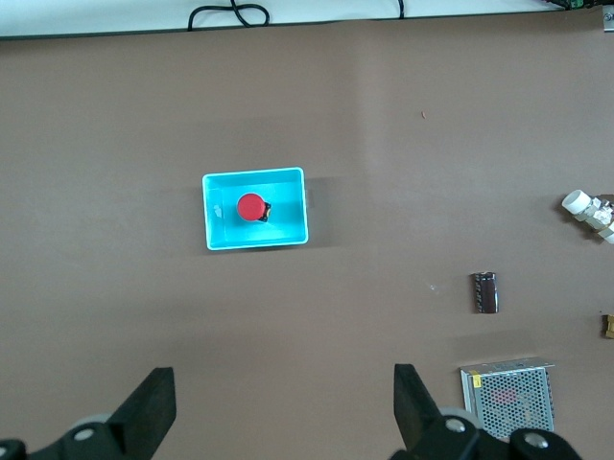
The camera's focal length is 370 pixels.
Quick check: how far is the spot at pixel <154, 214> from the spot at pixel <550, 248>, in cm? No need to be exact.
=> ~64 cm
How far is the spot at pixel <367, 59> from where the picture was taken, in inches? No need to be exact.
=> ~23 in
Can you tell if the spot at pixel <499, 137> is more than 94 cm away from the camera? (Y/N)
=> N
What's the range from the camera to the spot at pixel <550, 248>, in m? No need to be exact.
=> ~0.59 m
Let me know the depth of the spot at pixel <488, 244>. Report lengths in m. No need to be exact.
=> ~0.59 m
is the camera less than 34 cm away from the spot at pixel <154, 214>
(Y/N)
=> N
